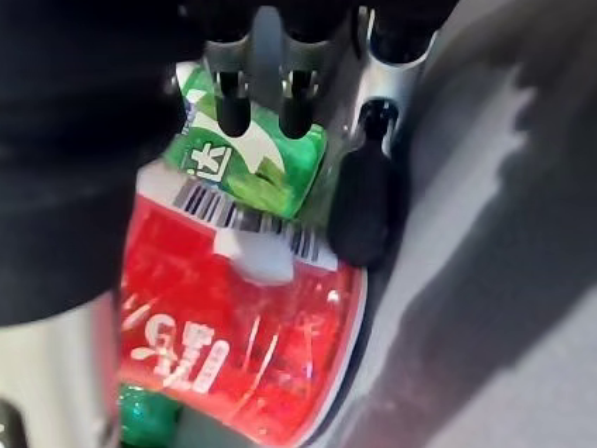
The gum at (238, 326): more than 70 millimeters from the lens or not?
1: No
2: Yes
2: Yes
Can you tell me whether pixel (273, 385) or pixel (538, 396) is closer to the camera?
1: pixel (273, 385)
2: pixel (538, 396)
2: pixel (538, 396)
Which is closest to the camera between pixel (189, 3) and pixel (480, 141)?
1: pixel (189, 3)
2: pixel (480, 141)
1: pixel (189, 3)
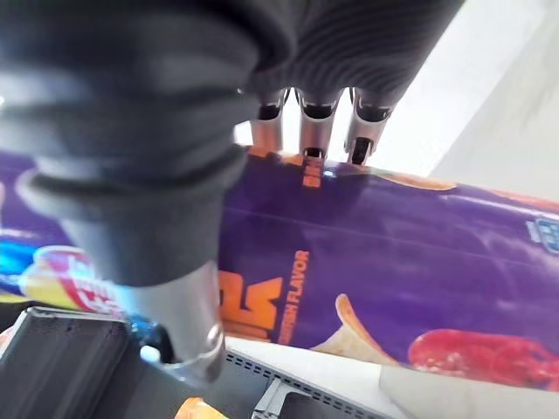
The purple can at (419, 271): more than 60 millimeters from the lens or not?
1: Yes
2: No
1: Yes
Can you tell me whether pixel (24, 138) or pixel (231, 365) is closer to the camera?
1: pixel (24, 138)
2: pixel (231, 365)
1: pixel (24, 138)
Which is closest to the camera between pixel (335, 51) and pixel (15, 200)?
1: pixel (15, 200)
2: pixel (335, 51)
2: pixel (335, 51)
